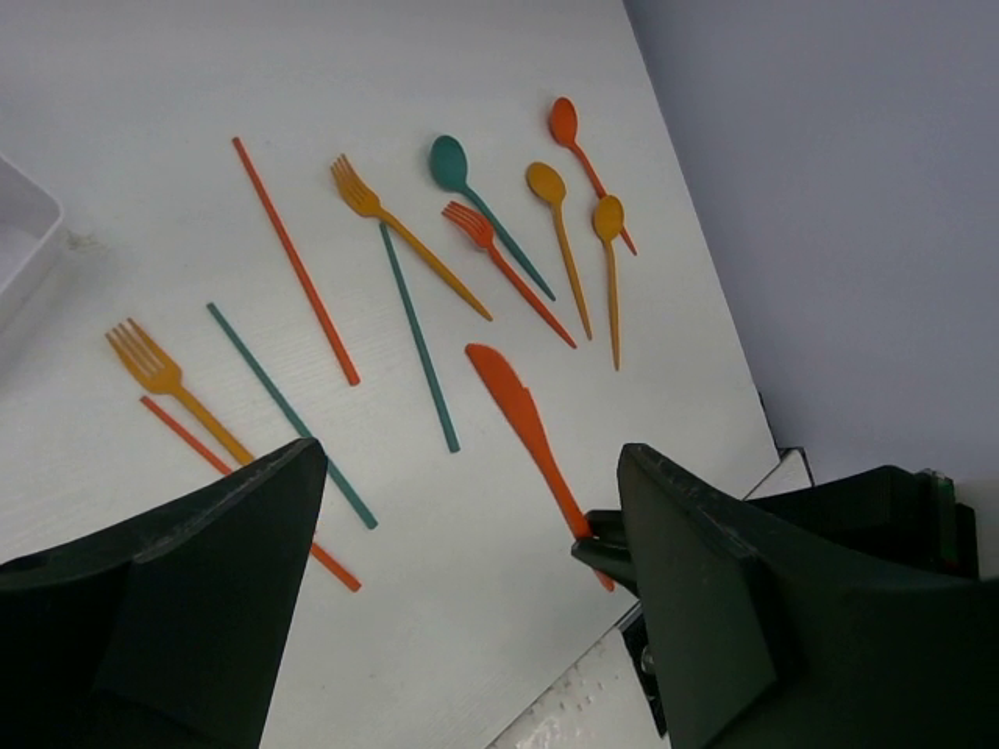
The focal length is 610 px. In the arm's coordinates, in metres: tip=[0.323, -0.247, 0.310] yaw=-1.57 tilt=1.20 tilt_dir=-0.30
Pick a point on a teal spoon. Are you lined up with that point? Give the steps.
Teal spoon: at (453, 159)
Where the gripper would land, going straight down: (200, 489)
Error right in the picture ≈ 0.160 m
Error up in the picture ≈ 0.276 m
Picture right, in the arm's axes = (cos(yaw), sin(yaw)) = (cos(-1.57), sin(-1.57)) = (0.001, -1.000)
Picture up, in the arm's axes = (-sin(yaw), cos(yaw)) = (1.000, 0.001)
Move = error right × picture right + error up × picture up = 0.160 × (0.001, -1.000) + 0.276 × (1.000, 0.001) = (0.276, -0.160) m
New position = tip + move = (0.323, -0.247) + (0.276, -0.160) = (0.599, -0.407) m
Distance to move = √(0.276² + (-0.160)²) = 0.319 m
Lined up (within 0.02 m)? 0.319 ≥ 0.02, so no
